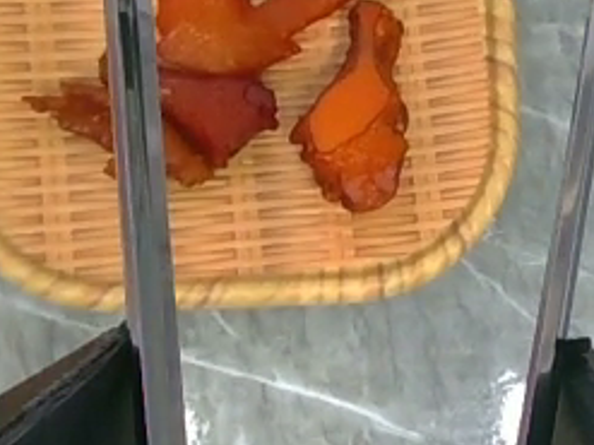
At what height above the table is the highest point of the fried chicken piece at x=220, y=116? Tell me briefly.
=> Its top is 30 millimeters up.
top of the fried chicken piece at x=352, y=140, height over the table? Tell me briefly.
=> Its top is 39 millimeters up.
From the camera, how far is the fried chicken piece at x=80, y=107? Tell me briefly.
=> I'd say 319 millimeters.
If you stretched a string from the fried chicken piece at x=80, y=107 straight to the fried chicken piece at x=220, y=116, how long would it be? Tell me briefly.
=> I'd say 48 millimeters.
